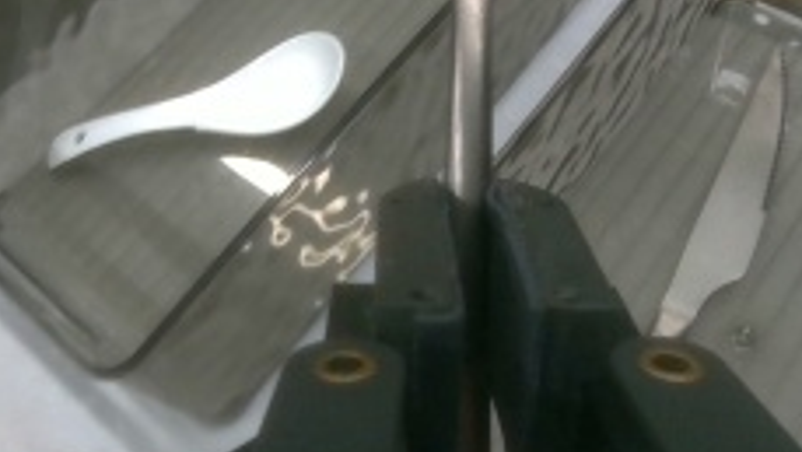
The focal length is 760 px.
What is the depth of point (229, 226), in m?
0.296
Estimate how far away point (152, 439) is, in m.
0.263
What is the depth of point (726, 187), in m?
0.269
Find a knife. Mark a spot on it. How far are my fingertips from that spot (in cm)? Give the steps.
Where the fingertips would meet: pixel (458, 233), depth ≈ 11.2 cm
Knife: pixel (730, 204), depth ≈ 26.6 cm
Ahead = object depth - fingertip depth = 26.6 - 11.2 = 15.4 cm
Right of the fingertips ≈ 10.7 cm
Down from the fingertips ≈ -0.1 cm
Total distance = sqrt(ahead^2 + right^2 + down^2) = sqrt(15.4^2 + 10.7^2 + (-0.1)^2) = 18.8 cm
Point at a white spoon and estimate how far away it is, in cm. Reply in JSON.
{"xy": [197, 117], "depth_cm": 30.5}
